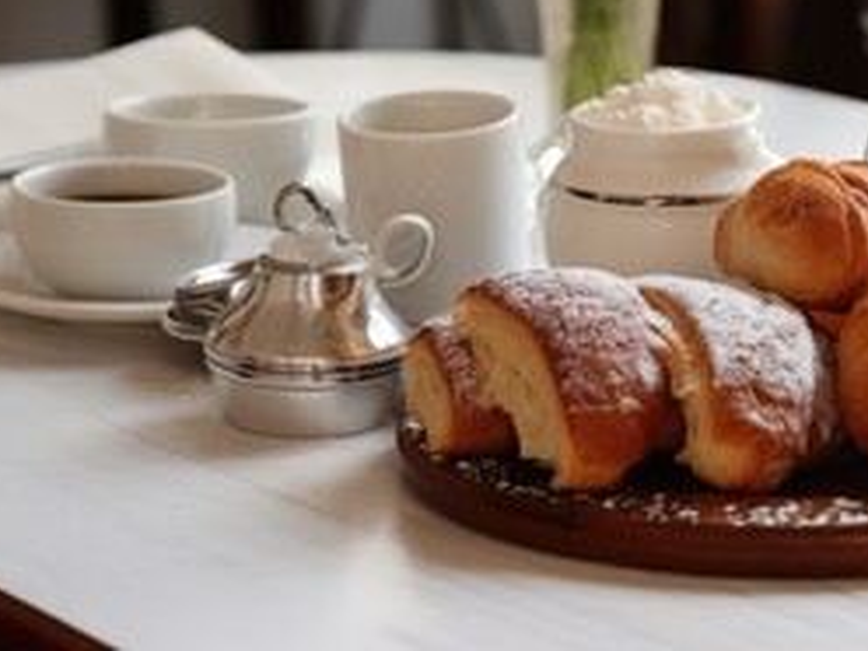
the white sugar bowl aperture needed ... 0.09 metres
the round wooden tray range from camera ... 1.50 metres
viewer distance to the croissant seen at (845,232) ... 1.57 metres
